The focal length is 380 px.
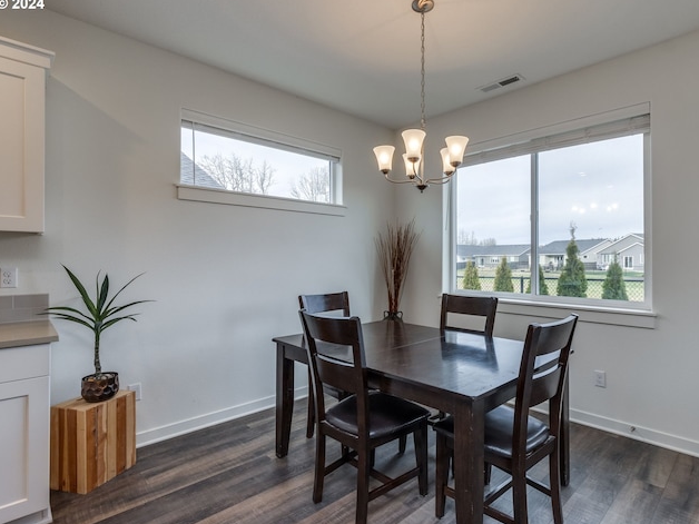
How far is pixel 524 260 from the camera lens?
11.0 feet

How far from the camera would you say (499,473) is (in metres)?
2.25

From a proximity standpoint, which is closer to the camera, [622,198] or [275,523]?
[275,523]

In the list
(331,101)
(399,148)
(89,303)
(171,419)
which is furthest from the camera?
(399,148)

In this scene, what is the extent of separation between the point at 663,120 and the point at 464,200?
1624 millimetres

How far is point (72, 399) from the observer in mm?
2174

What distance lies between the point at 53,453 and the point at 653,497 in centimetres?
313

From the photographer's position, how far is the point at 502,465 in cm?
156

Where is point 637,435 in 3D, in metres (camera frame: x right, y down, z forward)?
(1.99, 1.20, 2.63)

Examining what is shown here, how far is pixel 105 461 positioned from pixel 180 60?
103 inches

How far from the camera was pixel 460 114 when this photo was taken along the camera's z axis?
3.67 m

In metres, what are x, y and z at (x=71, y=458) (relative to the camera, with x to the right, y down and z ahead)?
(-1.45, 1.03, 1.99)

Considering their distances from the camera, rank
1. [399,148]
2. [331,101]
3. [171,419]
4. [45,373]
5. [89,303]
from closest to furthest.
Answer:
[45,373]
[89,303]
[171,419]
[331,101]
[399,148]

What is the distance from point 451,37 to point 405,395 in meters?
2.26

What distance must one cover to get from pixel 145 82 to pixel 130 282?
1347 millimetres

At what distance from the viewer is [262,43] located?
8.43 feet

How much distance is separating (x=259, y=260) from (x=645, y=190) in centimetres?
291

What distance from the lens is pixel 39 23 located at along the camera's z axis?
2193 mm

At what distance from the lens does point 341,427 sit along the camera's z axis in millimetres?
1810

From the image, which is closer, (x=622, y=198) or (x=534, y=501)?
(x=534, y=501)

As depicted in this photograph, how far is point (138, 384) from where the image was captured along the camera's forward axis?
253cm

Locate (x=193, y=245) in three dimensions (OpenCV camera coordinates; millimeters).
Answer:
(-1141, -122, 2777)
